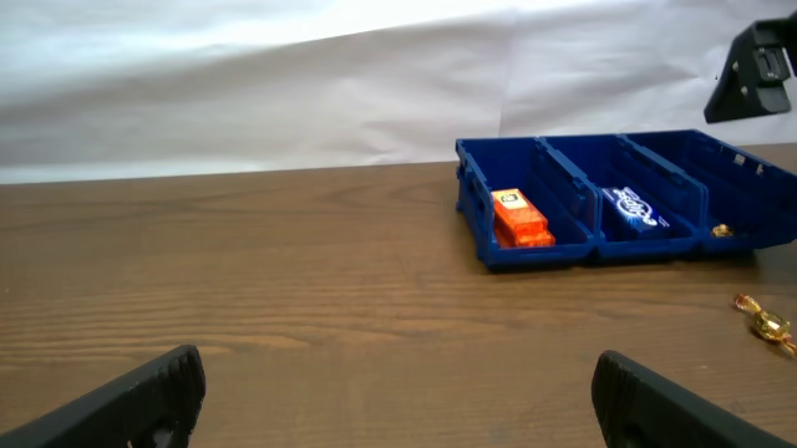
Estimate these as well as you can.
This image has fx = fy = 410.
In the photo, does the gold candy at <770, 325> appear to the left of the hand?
no
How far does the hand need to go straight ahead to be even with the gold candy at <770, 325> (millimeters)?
189
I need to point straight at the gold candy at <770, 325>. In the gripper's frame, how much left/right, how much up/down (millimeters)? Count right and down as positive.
[281, 133]
